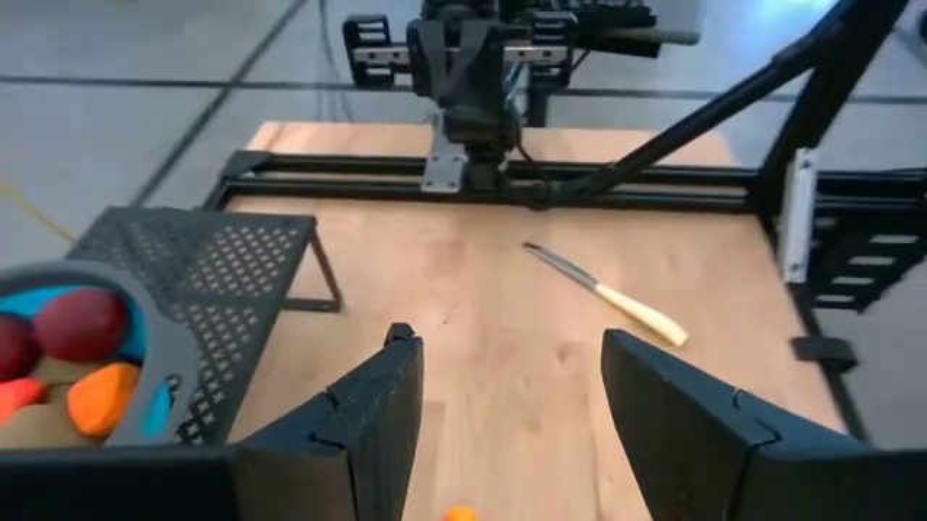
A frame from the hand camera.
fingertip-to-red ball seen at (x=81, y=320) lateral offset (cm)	left: 23.8
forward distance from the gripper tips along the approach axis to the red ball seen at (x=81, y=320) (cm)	14.8
